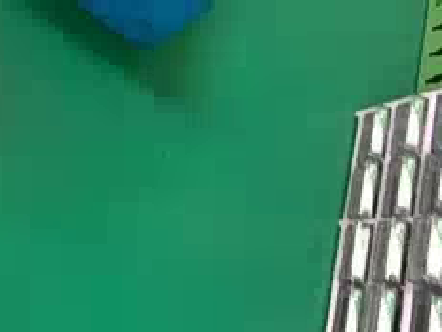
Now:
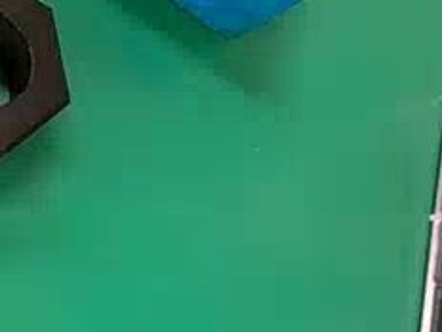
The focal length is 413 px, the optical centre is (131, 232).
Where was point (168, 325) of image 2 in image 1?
[71, 308]
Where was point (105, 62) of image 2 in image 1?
[16, 62]
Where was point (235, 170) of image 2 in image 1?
[143, 169]
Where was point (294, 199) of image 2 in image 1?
[202, 198]
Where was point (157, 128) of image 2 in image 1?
[66, 126]
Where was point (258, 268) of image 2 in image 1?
[164, 260]
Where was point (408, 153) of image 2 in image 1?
[318, 163]
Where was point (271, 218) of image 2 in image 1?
[179, 215]
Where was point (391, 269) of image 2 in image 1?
[299, 269]
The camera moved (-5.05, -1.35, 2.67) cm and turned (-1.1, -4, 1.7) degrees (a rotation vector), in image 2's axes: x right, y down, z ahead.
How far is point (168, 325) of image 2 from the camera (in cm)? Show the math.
Same point in image 1: (71, 308)
Lens distortion: small
With the camera's turn undone = (71, 308) rotated by (1.1, 4, -1.7) degrees = (102, 301)
Parallax in x = 102 - 168 = -66 px
Pixels from centre = 102 - 131 = -29 px
Depth = (focal length · move right - pixels from centre · move ahead) / parallax = (413 · (-5.05) - (-29) · 2.67) / (-66) = (-2085.65 - (-77.43)) / (-66) = -2008.22 / (-66) = 30.4 cm
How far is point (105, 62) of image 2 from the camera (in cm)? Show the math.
Same point in image 1: (16, 62)
Lens distortion: small
With the camera's turn undone = (16, 62) rotated by (1.1, 4, -1.7) degrees = (41, 59)
Parallax in x = 41 - 105 = -64 px
Pixels from centre = 41 - 131 = -90 px
Depth = (focal length · move right - pixels from centre · move ahead) / parallax = (413 · (-5.05) - (-90) · 2.67) / (-64) = (-2085.65 - (-240.3)) / (-64) = -1845.35 / (-64) = 28.8 cm
